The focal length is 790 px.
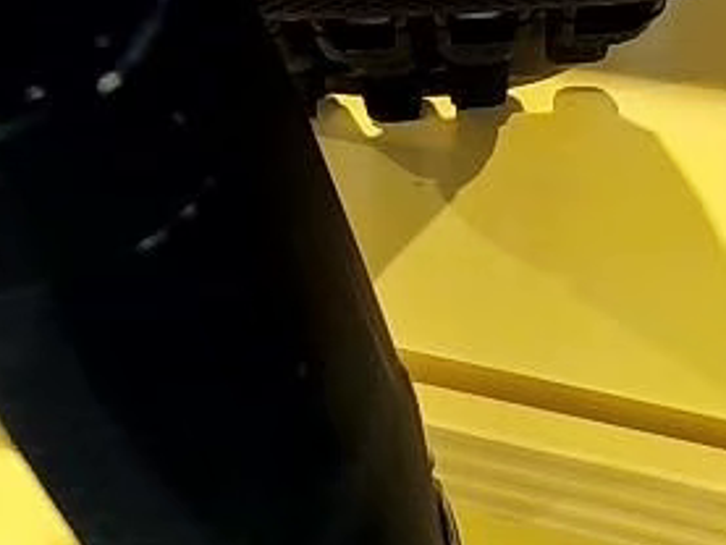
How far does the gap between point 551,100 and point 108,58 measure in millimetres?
173

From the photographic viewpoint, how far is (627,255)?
0.596 feet

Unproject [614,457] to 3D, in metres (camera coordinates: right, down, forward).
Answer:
(0.052, 0.038, 0.162)

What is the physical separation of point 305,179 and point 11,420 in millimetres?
35

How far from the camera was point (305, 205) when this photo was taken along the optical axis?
0.242 feet

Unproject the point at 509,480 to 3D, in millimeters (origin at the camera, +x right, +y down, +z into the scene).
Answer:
(33, 46, 175)

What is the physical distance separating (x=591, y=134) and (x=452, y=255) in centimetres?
5.3

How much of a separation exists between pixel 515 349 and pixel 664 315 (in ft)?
0.11

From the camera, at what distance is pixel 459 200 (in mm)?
198

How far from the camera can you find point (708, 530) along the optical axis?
166 millimetres

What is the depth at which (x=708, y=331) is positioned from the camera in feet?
0.55

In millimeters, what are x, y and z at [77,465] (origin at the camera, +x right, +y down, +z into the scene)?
(-26, 18, 75)

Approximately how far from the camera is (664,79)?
215 mm

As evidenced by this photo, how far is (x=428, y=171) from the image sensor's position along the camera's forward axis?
0.20 metres

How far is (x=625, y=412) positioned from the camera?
0.537 ft

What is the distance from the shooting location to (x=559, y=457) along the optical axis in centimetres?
16.4

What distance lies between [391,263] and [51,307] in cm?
12.9
